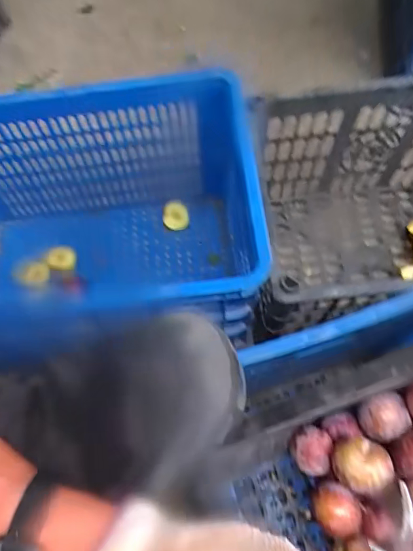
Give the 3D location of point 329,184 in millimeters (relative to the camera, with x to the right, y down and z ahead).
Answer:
(254, -186, 919)

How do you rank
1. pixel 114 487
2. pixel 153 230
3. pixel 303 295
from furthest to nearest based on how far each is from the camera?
pixel 153 230 > pixel 303 295 > pixel 114 487

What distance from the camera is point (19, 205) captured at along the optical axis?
2.764 ft

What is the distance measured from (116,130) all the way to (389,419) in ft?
1.97

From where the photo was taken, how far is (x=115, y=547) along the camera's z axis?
0.26 m

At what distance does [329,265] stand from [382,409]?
1.400 ft

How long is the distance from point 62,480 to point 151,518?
72 millimetres

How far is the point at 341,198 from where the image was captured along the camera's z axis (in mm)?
944

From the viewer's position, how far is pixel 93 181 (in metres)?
0.83

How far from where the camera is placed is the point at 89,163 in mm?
793

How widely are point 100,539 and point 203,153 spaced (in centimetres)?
68.3

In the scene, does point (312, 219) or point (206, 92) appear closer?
point (206, 92)

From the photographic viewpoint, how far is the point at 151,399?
0.30 meters

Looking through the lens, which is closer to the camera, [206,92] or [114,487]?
[114,487]

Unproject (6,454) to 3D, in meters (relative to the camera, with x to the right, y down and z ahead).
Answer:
(-0.146, 0.130, 0.290)

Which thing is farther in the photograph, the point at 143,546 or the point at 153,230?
the point at 153,230

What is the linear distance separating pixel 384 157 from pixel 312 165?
0.447 feet

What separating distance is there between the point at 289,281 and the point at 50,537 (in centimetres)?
39.1

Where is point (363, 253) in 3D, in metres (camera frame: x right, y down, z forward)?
(0.312, -0.042, 0.867)

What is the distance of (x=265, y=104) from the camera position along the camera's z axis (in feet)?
2.36

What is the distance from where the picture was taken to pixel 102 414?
0.30m

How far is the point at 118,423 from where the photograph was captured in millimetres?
297

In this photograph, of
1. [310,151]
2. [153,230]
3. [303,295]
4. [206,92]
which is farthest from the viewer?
[153,230]
